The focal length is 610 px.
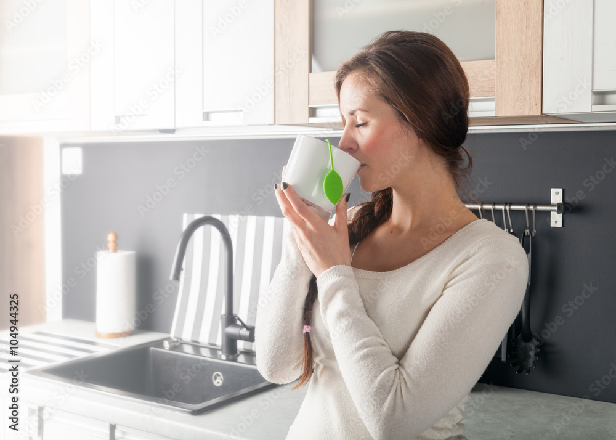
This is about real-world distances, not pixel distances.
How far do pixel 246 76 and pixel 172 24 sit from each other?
0.99ft

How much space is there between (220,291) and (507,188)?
3.43 feet

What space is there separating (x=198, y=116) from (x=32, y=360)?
0.97 meters

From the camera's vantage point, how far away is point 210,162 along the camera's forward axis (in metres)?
2.18

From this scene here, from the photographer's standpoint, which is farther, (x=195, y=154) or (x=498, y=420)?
(x=195, y=154)

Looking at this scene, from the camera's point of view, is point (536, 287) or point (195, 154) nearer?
point (536, 287)

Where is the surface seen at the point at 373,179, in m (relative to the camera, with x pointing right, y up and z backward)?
(0.11, 0.07, -1.04)

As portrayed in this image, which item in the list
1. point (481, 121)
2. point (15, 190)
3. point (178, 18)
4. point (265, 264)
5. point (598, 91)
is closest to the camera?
point (598, 91)

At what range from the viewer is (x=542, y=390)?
161cm

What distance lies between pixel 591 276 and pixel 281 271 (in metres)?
0.88

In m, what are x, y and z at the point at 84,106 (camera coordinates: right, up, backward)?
(-0.70, 0.35, -1.90)

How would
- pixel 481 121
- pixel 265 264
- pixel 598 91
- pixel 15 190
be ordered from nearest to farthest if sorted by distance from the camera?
1. pixel 598 91
2. pixel 481 121
3. pixel 265 264
4. pixel 15 190

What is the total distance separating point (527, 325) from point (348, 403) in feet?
2.51

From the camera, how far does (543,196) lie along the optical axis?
5.17 feet

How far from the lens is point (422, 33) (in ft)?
3.44

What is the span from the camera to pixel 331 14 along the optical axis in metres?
1.47

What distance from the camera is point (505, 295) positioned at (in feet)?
2.95

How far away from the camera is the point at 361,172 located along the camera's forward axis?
1048 mm

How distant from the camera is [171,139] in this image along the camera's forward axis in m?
2.26

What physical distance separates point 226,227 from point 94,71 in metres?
0.64

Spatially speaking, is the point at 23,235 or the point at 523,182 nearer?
the point at 523,182

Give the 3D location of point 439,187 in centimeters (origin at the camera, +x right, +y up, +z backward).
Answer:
(24, 6, -109)

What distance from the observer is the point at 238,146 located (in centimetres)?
212
